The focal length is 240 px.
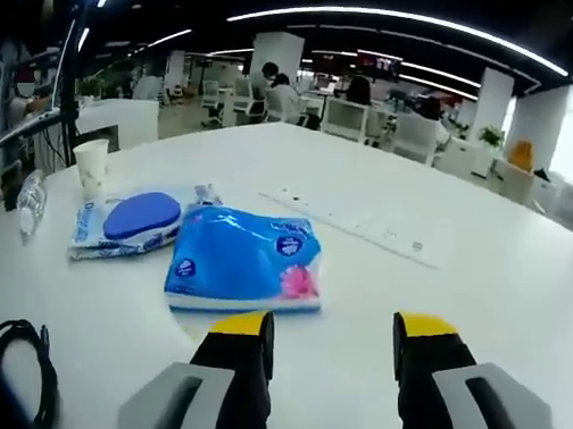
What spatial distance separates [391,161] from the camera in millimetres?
710

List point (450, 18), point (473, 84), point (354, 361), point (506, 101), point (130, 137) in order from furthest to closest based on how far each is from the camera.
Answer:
point (473, 84) > point (506, 101) > point (450, 18) > point (130, 137) > point (354, 361)

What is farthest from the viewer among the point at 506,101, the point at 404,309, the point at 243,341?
the point at 506,101

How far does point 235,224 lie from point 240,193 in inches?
7.71

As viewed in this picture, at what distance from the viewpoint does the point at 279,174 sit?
48.5 cm

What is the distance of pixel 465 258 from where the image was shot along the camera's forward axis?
28.4cm

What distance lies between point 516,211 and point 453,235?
45.5 cm

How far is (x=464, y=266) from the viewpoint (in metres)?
0.27

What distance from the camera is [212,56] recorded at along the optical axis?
14.032ft

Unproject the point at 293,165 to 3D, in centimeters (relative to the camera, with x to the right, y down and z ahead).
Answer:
(1.6, -11.3, 54.4)

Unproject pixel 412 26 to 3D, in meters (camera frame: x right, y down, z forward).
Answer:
(2.091, -3.405, 2.856)

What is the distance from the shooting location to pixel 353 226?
1.111ft

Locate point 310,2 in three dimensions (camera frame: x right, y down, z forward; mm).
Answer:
(241, -3705, 2966)

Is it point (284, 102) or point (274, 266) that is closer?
point (274, 266)

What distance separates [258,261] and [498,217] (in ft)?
1.99

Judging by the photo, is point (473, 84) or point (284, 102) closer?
point (284, 102)

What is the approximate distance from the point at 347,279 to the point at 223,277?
5.20 inches

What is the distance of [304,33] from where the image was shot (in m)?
4.14

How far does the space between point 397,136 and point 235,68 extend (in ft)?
13.19

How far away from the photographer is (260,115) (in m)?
3.09

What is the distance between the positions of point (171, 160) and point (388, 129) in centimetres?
233.7

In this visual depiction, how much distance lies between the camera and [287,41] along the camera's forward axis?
13.295 ft

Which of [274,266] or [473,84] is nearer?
[274,266]
